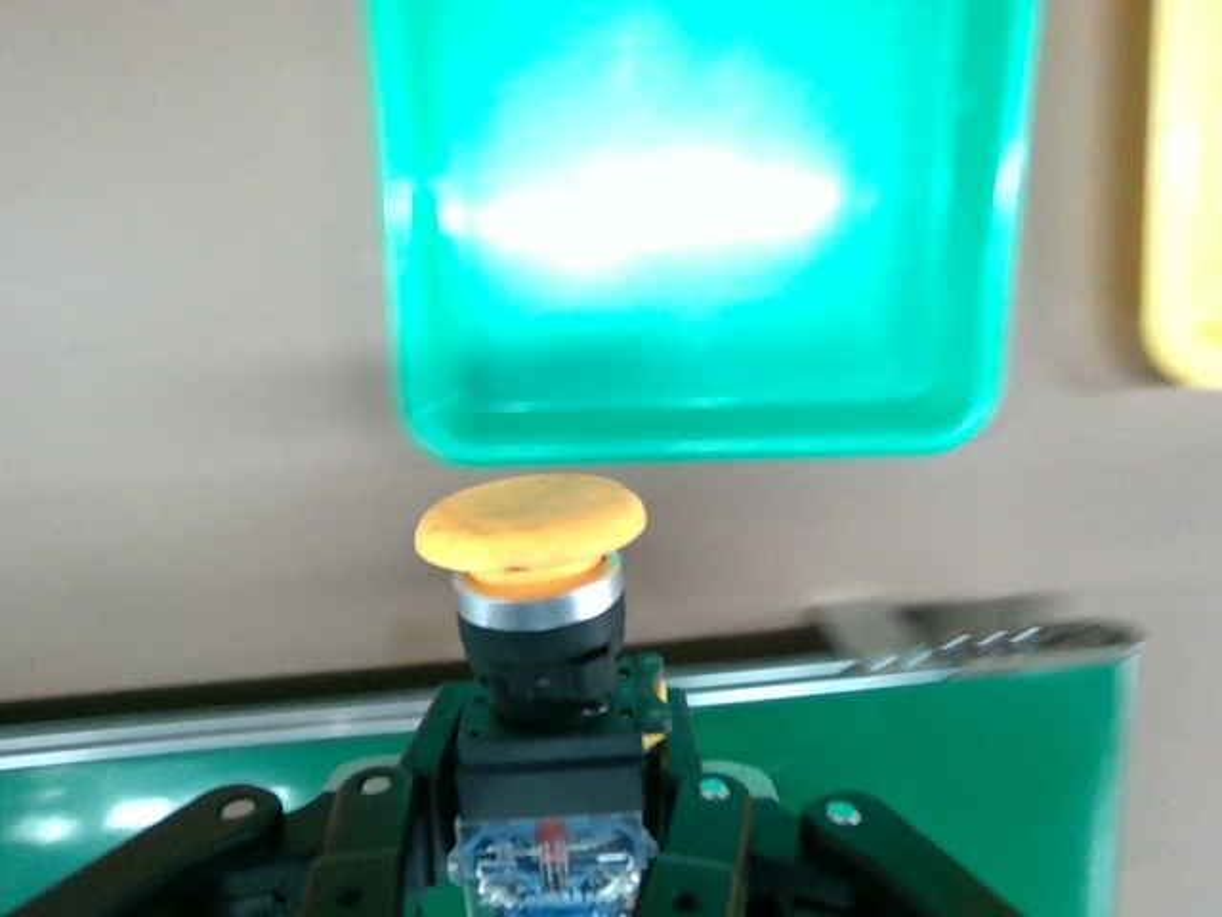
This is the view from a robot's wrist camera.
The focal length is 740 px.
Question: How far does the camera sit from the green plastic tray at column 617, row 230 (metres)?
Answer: 0.314 meters

